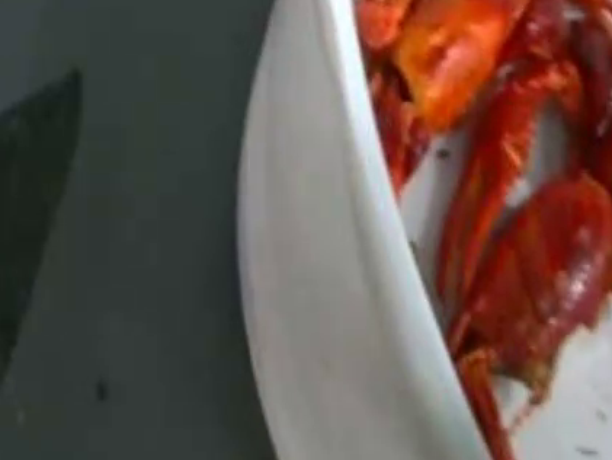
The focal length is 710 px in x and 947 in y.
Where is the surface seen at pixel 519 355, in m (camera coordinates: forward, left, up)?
(0.180, -0.053, -0.023)

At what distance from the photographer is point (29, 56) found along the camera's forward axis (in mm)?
181

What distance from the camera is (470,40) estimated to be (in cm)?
19.2

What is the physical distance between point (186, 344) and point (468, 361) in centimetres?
7.0

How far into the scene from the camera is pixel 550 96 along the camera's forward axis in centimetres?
20.9

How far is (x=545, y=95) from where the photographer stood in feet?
0.677

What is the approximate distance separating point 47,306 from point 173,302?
0.100 ft

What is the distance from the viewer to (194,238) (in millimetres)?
187

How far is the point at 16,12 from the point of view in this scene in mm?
183

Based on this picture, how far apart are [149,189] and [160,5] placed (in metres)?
0.044

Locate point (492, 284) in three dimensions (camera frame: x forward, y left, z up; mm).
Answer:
(184, -48, -10)

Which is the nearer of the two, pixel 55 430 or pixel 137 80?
pixel 55 430

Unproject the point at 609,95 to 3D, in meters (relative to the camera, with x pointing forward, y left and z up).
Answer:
(0.208, -0.090, 0.030)

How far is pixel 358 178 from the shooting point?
0.093m

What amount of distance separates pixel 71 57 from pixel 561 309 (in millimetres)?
137

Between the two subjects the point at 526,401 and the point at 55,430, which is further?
the point at 526,401

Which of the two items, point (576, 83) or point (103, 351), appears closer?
point (103, 351)

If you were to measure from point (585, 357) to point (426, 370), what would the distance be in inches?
5.58

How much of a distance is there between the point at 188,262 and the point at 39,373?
0.041 m

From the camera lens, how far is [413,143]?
0.610 feet

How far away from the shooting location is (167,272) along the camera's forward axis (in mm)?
182
